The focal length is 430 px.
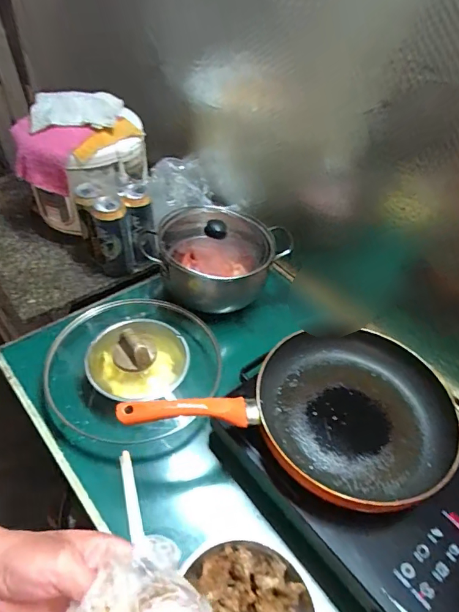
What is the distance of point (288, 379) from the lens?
68.4cm

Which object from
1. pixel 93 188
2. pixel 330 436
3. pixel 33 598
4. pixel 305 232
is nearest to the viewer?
pixel 33 598

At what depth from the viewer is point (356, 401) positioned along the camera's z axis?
667mm

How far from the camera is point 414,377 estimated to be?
2.214 ft

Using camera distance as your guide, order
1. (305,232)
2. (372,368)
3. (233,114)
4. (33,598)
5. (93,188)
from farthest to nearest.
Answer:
(305,232) → (233,114) → (93,188) → (372,368) → (33,598)

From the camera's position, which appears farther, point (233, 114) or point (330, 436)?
point (233, 114)

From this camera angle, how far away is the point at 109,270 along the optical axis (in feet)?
3.10

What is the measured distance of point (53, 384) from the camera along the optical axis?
2.694 feet

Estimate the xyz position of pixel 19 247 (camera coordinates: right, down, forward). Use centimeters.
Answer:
(-49.1, -13.6, 99.7)

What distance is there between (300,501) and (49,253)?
75.1 cm

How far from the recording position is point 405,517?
56.2 centimetres

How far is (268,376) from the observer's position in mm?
667

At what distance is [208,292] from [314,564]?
451mm

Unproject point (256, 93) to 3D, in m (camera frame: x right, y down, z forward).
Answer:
(0.056, -0.436, 0.876)

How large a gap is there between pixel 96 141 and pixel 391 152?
2.354 ft

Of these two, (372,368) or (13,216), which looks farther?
(13,216)

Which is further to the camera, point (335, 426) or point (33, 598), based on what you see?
point (335, 426)

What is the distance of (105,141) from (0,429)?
1321 mm

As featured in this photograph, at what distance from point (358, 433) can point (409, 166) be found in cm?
78.1

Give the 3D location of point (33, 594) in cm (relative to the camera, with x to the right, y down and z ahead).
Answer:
(-14.7, 21.7, 32.2)

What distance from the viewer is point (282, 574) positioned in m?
0.53

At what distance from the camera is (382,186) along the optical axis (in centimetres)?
114.6

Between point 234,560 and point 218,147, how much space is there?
3.042 ft
